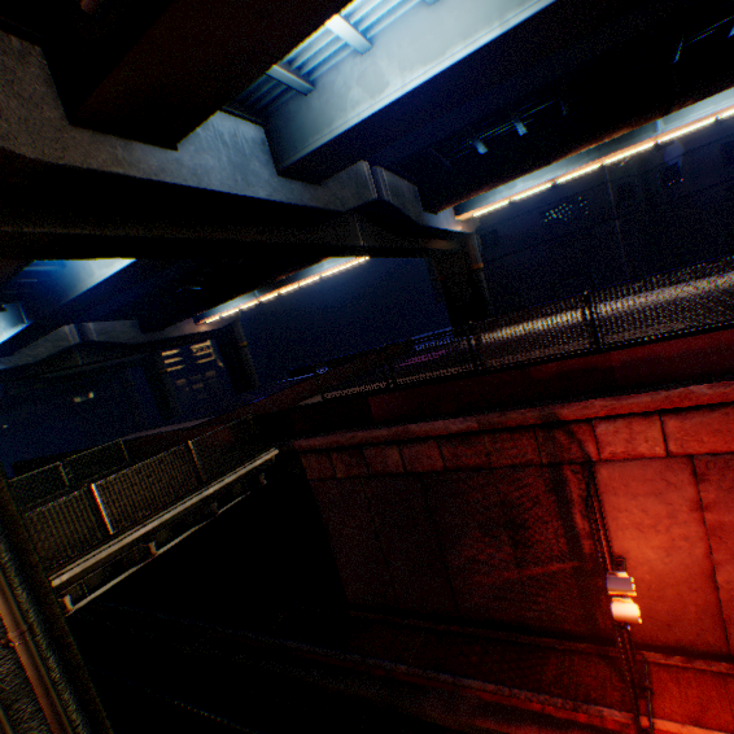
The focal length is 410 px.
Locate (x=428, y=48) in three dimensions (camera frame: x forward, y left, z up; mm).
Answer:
(9405, -1346, 6911)

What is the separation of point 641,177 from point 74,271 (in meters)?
41.5

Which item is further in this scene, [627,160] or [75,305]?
[627,160]

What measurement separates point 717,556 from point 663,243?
1402 inches

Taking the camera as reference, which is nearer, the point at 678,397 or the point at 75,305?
the point at 678,397

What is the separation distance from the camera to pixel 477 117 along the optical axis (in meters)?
16.2

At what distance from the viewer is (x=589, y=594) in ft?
32.1

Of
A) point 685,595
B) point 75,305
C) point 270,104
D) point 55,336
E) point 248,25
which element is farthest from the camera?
point 55,336

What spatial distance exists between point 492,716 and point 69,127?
14417 mm

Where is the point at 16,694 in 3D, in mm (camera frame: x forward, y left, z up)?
(5608, 4932, -4621)

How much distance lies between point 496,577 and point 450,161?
1806 cm

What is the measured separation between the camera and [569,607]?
1007cm

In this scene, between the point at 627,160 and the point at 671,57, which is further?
the point at 627,160

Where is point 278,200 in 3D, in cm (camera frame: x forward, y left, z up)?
(1177, 247, 459)

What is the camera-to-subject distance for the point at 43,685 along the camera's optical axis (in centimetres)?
560

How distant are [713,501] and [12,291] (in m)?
26.5

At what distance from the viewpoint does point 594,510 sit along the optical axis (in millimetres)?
8182

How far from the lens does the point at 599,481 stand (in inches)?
359

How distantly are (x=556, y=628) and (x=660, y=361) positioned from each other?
23.6ft

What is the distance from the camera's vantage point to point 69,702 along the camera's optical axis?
19.9 ft

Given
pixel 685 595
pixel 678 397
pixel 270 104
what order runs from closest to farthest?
pixel 678 397, pixel 685 595, pixel 270 104

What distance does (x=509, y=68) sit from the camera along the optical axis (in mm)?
10086

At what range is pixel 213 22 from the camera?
6280 mm
